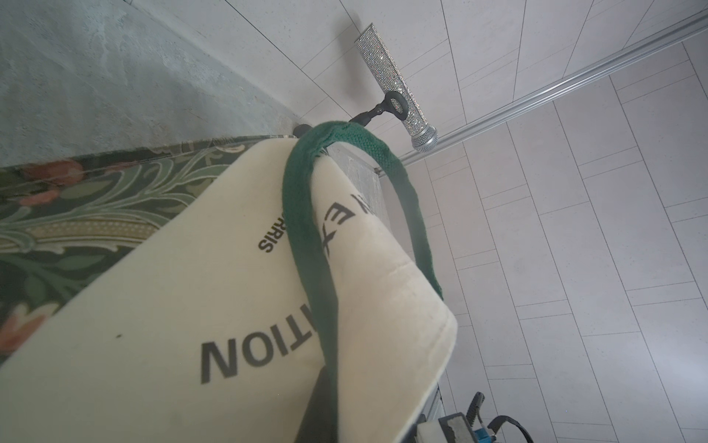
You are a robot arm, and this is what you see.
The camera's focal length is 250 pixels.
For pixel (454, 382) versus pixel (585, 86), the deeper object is pixel (454, 382).
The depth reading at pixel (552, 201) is 723 mm.
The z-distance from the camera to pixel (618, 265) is 655 mm.
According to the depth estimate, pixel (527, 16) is 465 mm from the camera.
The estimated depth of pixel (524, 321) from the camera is 763 mm.
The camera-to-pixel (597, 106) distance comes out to 663 mm.
